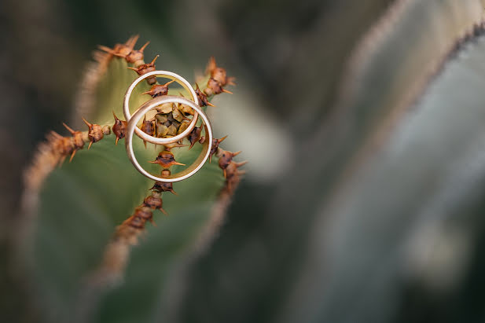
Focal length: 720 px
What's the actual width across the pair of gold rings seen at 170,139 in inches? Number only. 0.8
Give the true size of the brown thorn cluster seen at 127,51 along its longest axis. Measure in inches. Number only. 0.5
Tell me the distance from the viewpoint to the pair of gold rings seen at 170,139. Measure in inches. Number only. 6.7
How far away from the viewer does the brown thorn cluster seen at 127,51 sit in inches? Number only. 7.5
